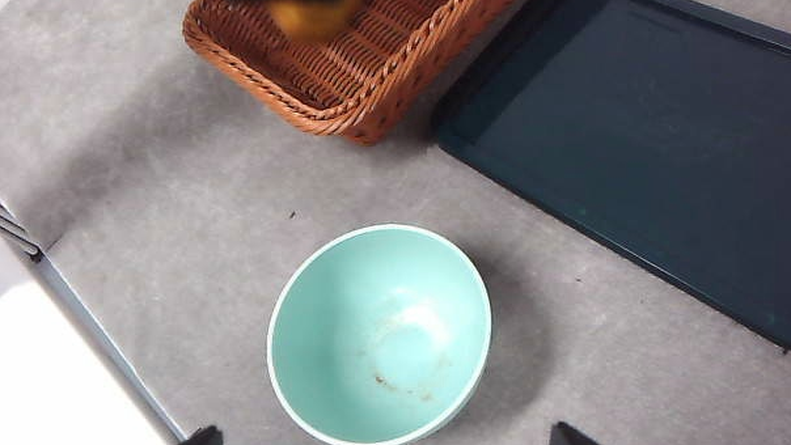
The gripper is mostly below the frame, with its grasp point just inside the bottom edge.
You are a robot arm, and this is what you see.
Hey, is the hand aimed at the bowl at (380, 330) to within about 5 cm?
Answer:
No
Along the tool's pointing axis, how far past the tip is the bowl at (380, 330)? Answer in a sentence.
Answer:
In the gripper's forward direction, the gap from the tips to the bowl at (380, 330) measures 22.2 cm.
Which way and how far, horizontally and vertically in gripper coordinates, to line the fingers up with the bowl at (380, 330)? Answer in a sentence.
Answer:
The sideways and vertical offset from the gripper's axis to the bowl at (380, 330) is 0.4 cm left and 7.3 cm down.
